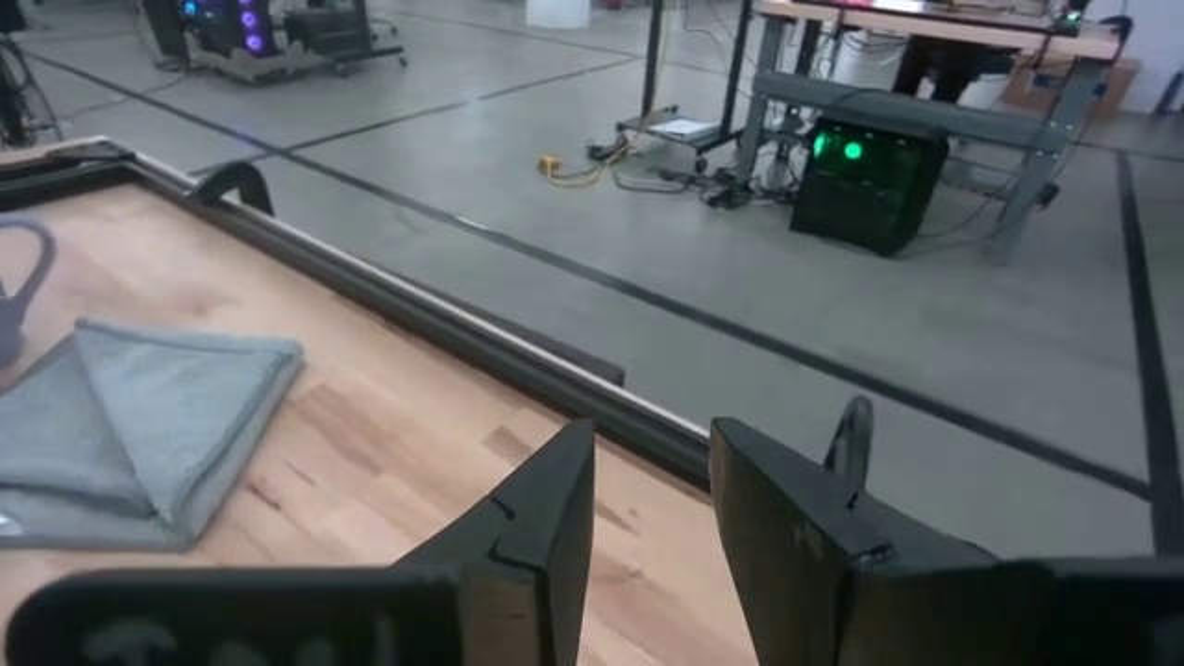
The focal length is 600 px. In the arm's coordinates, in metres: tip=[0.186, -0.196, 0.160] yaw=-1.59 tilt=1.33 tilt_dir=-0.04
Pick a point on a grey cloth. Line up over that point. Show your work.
Grey cloth: pixel (137, 409)
Going straight down, the gripper lands: below the picture
Offset right in the picture ≈ -0.252 m
Offset up in the picture ≈ 0.169 m
Picture right, in the arm's axes = (cos(yaw), sin(yaw)) = (cos(-1.59), sin(-1.59)) = (-0.019, -1.000)
Picture up, in the arm's axes = (-sin(yaw), cos(yaw)) = (1.000, -0.019)
Move = offset right × picture right + offset up × picture up = -0.252 × (-0.019, -1.000) + 0.169 × (1.000, -0.019) = (0.174, 0.249) m
Goal = tip + move = (0.186, -0.196) + (0.174, 0.249) = (0.360, 0.053) m
Distance to move = √(0.174² + 0.249²) = 0.304 m
Lined up before the move (within 0.02 m)? 0.304 ≥ 0.02, so no
